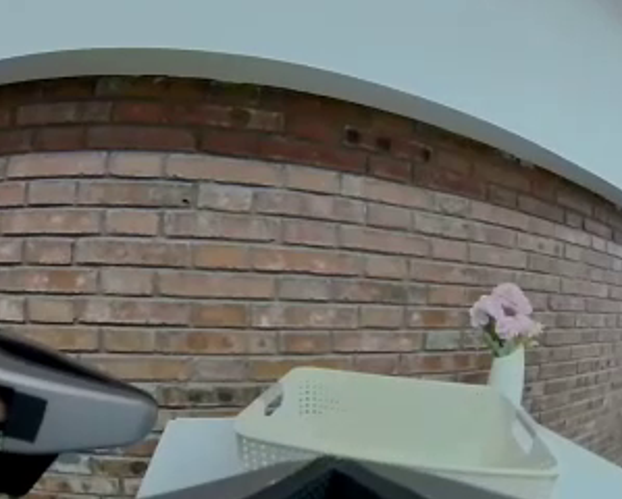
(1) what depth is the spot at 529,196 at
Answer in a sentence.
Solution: It's 0.818m away.
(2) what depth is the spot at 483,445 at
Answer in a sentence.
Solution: It's 0.394m away.
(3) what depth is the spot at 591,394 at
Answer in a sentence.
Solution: It's 0.889m away.
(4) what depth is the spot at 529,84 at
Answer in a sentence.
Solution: It's 0.672m away.
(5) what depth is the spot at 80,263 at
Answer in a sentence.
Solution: It's 0.559m away.
